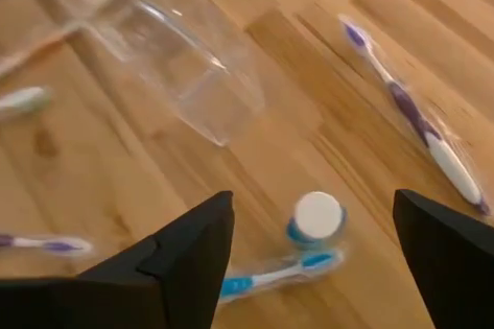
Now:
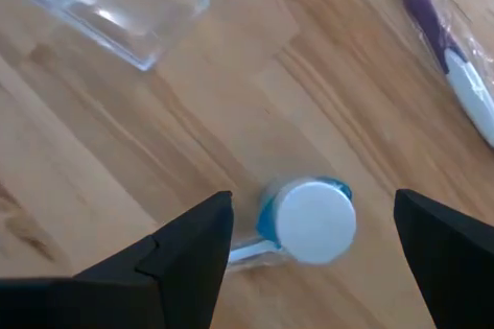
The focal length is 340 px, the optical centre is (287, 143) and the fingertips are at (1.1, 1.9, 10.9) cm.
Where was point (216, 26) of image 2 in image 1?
[269, 119]
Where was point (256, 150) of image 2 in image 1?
[292, 202]
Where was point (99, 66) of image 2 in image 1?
[193, 143]
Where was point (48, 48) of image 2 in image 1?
[164, 132]
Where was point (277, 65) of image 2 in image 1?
[308, 144]
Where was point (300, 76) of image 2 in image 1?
[324, 151]
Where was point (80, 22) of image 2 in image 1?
[185, 116]
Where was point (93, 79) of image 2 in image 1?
[188, 151]
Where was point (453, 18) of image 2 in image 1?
[431, 112]
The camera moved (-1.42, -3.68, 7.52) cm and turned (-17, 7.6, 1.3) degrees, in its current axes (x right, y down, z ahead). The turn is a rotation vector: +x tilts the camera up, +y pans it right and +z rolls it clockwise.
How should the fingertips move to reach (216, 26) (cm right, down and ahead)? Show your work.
Same point in image 1: (269, 119)
Lens distortion: small
With the camera's turn undone = (269, 119) rotated by (17, -7.6, -1.3) degrees = (218, 12)
Disparity in y = 12 - 26 = -14 px
Pixels from centre = 12 - 143 = -131 px
Depth = (focal length * move down - pixels from centre * move ahead) / disparity = (340 * (-3.68) - (-131) * 7.52) / (-14) = (-1251.2 - (-985.12)) / (-14) = -266.08 / (-14) = 19.0 cm
Right of the camera = (x - centre x) * depth / focal length = (216 - 287) * 19.0 / 340 = -4.0 cm
Down from the camera = (y - centre y) * depth / focal length = (26 - 143) * 19.0 / 340 = -6.5 cm
From the fingertips = (right, down, depth) - fingertips = (-4.0, -6.5, 19.0) - (1.1, 1.9, 10.9) = (-5.1, -8.4, 8.1) cm
Is that point where the fingertips would close? no
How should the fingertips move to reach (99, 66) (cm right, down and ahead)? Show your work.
Same point in image 1: (193, 143)
Lens distortion: small
With the camera's turn undone = (193, 143) rotated by (17, -7.6, -1.3) degrees = (135, 39)
Disparity in x = 135 - 99 = 36 px
Pixels from centre = 135 - 287 = -152 px
Depth = (focal length * move right - pixels from centre * move ahead) / disparity = (340 * (-1.42) - (-152) * 7.52) / 36 = (-482.8 - (-1143.04)) / 36 = 660.24 / 36 = 18.3 cm
Right of the camera ≈ -10.3 cm
Down from the camera ≈ -4.2 cm
From the fingertips = (right, down, depth) - fingertips = (-10.3, -4.2, 18.3) - (1.1, 1.9, 10.9) = (-11.4, -6.1, 7.4) cm
Is that point where the fingertips would close? no
